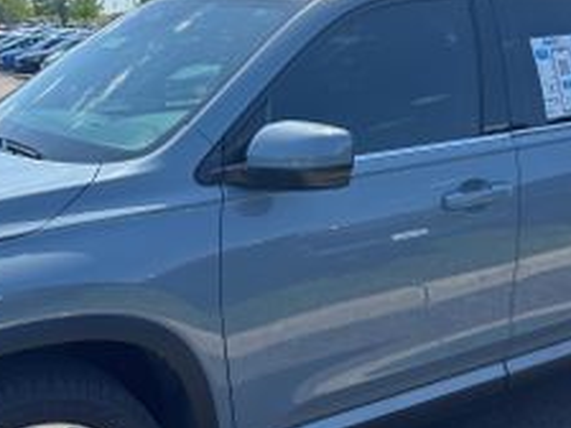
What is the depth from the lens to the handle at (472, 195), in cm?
216.2
